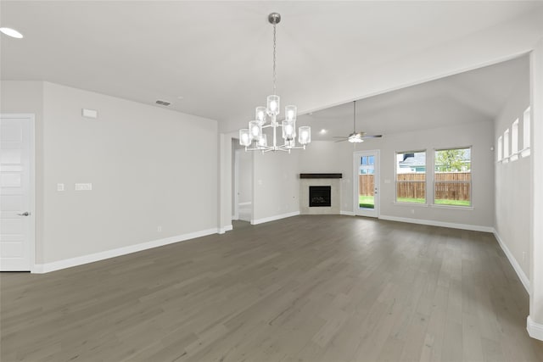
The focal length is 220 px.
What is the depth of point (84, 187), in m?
3.80
